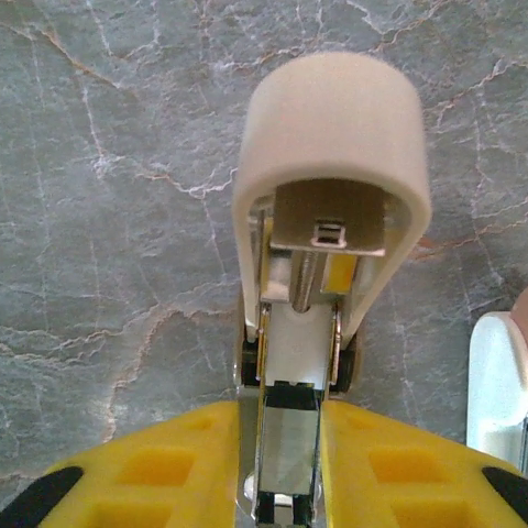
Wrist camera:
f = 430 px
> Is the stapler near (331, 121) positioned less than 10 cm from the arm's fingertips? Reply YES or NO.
YES
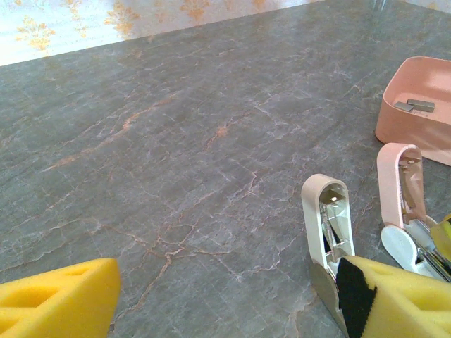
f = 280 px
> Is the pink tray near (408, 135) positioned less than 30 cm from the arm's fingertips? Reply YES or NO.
YES
